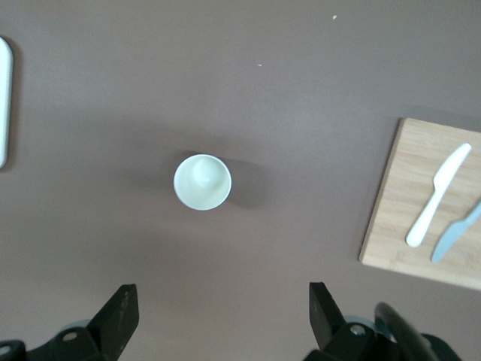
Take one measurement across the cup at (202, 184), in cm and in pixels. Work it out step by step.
Real size ≈ 7.8 cm
Opposite edges: (202, 154), (202, 210)
Apparent size = 210 − 154 = 56 px
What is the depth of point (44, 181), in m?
0.484
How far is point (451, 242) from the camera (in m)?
0.453
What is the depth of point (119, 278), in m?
0.507
